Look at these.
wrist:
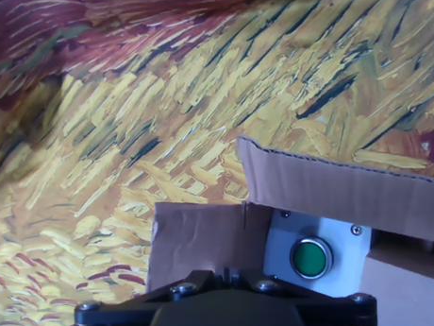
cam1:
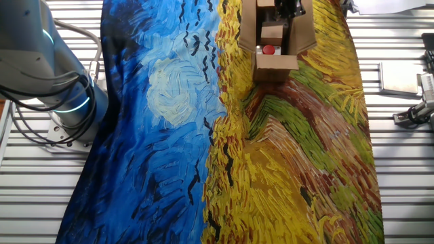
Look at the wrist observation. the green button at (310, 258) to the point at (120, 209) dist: 242 millimeters
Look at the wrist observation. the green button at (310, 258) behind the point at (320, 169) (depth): 93 millimeters
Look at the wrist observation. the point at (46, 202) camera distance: 515 millimeters
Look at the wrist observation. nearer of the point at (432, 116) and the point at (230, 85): the point at (432, 116)
